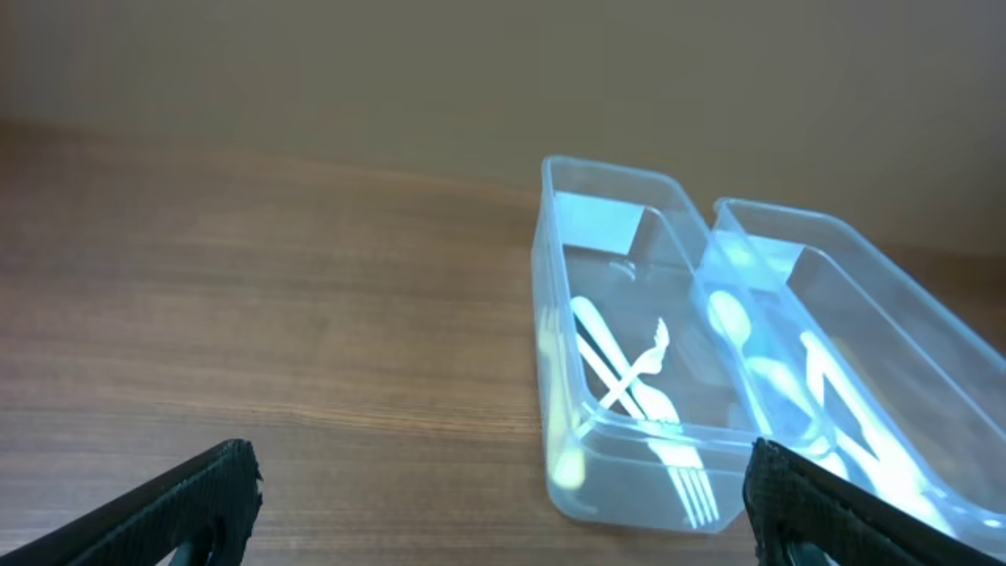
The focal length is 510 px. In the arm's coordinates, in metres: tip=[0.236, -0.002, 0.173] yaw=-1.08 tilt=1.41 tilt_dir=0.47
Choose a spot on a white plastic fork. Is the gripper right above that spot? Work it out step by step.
White plastic fork: at (679, 456)
Spot straight below the gripper: below the picture
Error right in the picture ≈ 0.106 m
Error up in the picture ≈ 0.094 m
Picture right, in the arm's axes = (cos(yaw), sin(yaw)) = (cos(-1.08), sin(-1.08)) = (0.471, -0.882)
Picture up, in the arm's axes = (-sin(yaw), cos(yaw)) = (0.882, 0.471)
Move = error right * picture right + error up * picture up = 0.106 * (0.471, -0.882) + 0.094 * (0.882, 0.471) = (0.133, -0.049) m
New position = tip + move = (0.236, -0.002) + (0.133, -0.049) = (0.369, -0.051) m
Length of the move = sqrt(0.133^2 + (-0.049)^2) = 0.142 m
Lined up (within 0.02 m)? 0.142 >= 0.02, so no
